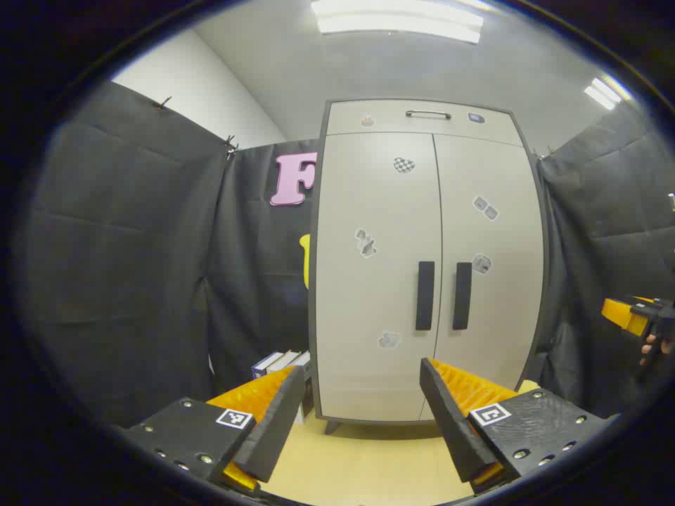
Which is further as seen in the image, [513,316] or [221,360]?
[221,360]

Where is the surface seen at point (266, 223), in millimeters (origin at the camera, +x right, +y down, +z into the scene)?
(-344, -164, 1042)

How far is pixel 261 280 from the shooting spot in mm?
1001

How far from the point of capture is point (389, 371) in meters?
0.42

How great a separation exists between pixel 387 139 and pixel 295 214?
2.147 feet

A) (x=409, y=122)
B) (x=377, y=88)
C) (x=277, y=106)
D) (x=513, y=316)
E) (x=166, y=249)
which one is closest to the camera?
(x=513, y=316)

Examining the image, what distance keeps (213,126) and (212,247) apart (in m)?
1.48

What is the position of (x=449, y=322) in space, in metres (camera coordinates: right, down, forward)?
(0.228, 0.162, 0.399)

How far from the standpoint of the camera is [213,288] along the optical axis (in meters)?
1.01

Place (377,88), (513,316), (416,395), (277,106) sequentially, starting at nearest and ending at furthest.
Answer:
(513,316), (416,395), (377,88), (277,106)

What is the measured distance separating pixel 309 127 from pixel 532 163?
2.88 m

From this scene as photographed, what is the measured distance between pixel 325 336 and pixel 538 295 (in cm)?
50.6

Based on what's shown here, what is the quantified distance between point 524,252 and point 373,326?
15.04 inches

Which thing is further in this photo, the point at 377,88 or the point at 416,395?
the point at 377,88

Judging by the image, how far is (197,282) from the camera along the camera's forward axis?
3.069 ft

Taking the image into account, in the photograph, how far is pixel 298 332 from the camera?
951 mm

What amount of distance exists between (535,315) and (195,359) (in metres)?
1.30

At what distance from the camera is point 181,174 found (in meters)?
0.86

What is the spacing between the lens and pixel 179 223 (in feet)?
2.84

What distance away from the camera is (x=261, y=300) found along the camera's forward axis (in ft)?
3.24

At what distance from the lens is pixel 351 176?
47.3 cm

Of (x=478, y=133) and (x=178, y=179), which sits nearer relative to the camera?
(x=478, y=133)

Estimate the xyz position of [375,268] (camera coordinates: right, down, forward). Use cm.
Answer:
(7.7, 3.5, 44.5)
